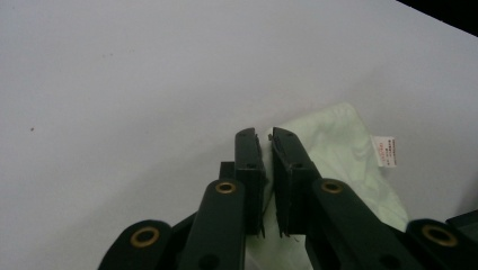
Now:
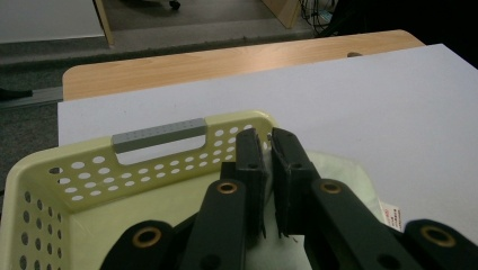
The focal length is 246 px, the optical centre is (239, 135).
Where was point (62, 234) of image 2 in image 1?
out of view
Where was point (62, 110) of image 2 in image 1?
out of view
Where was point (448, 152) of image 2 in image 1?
[267, 48]
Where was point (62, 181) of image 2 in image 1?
out of view
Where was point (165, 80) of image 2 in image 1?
out of view
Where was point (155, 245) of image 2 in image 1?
on the gripper
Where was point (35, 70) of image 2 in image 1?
out of view
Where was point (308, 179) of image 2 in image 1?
on the gripper
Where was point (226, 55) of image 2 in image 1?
out of view
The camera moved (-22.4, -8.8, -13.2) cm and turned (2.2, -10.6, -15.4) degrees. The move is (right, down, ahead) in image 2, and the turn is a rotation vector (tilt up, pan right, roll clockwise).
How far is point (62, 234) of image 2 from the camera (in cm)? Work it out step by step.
Same point in image 1: out of view, so can't triangulate
Estimated depth: about 20.7 cm
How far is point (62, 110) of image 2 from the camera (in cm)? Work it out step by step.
Same point in image 1: out of view, so can't triangulate
Estimated depth: about 30.0 cm
